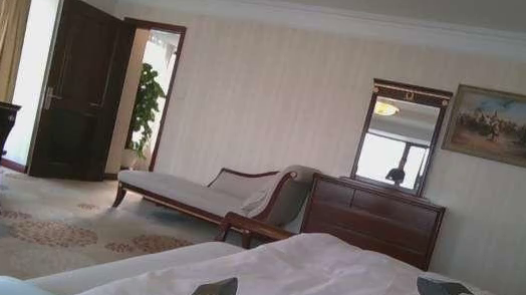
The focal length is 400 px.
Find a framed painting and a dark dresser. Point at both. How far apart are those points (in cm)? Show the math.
Framed painting: at (493, 124), depth ≈ 344.3 cm
Dark dresser: at (396, 224), depth ≈ 325.6 cm
Offset across the image ≈ 123.8 cm
Depth offset = 344.3 - 325.6 = 18.7 cm
Distance = sqrt(offset across the image^2 + depth offset^2) = sqrt(123.8^2 + 18.7^2) = 125.2 cm
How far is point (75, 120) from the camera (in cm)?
446.0
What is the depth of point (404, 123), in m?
3.667
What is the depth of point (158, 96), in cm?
485.4
